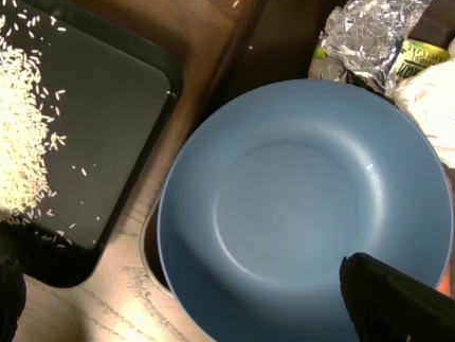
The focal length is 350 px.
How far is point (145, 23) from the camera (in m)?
0.273
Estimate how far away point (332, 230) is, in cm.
28.0
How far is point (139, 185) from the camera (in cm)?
28.2
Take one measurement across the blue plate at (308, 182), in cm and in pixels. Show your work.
Actual size ≈ 19.7 cm
Edges: (160, 211), (452, 211)
Size in the image = 452 − 160 = 292 px
